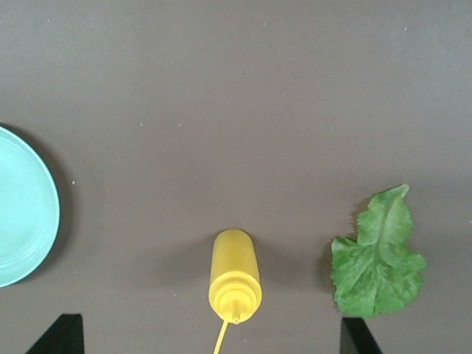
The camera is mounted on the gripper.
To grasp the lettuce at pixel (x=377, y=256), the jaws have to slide right.
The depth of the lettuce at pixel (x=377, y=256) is fifty-three centimetres.
